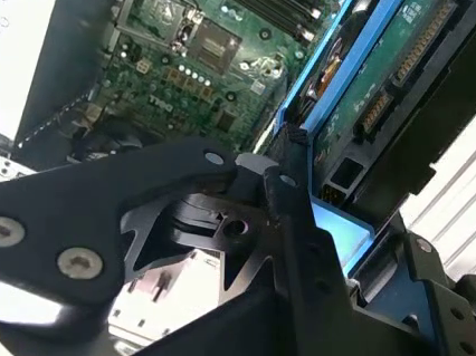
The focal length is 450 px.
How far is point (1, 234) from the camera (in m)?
0.065
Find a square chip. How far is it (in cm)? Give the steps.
Position in the image: (213, 47)
Endpoints: (194, 35), (233, 57)
Span in the image = √((233 − 194)² + (57 − 35)²) = 45 px
Actual span ≈ 4.3 cm
Depth = focal length × actual span ÷ span in the image = 450 × 4.3 ÷ 45 = 43.0 cm
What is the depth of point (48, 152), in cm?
36.9
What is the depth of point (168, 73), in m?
0.454
